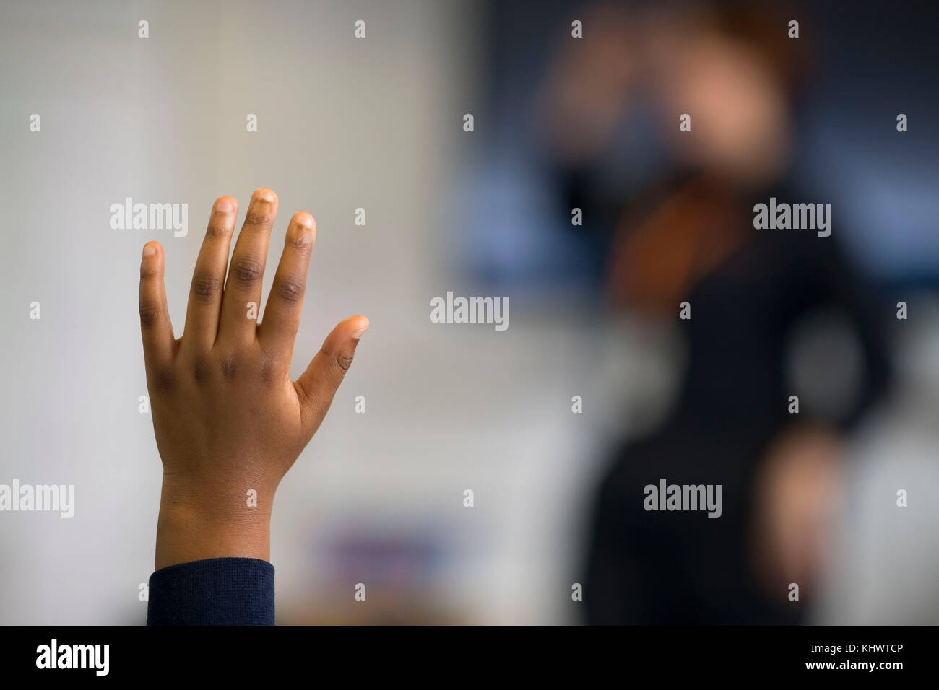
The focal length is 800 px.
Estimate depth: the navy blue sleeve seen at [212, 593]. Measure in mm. 378
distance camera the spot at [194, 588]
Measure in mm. 378
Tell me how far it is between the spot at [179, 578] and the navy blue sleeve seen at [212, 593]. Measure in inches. 0.7
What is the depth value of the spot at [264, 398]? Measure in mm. 392
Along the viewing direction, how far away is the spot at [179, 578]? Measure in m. 0.382
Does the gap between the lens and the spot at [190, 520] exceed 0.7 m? no
